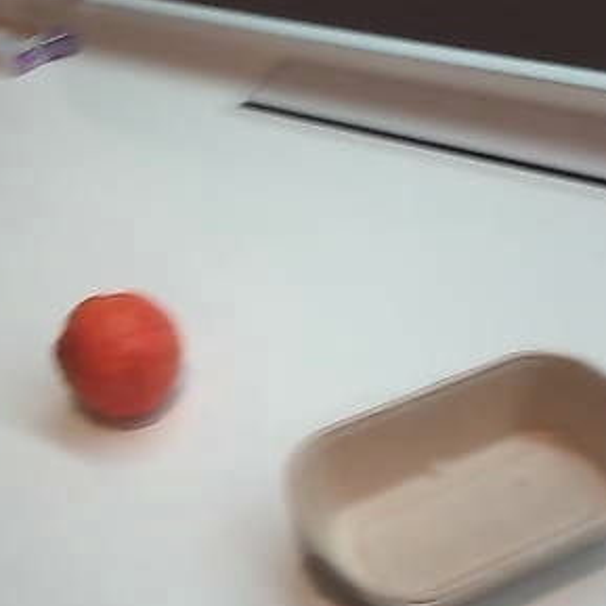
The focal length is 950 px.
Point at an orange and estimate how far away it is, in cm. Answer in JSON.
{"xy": [120, 353], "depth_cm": 54.0}
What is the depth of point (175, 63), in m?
0.94
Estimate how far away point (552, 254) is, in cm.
65.6
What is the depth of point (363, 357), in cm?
60.0
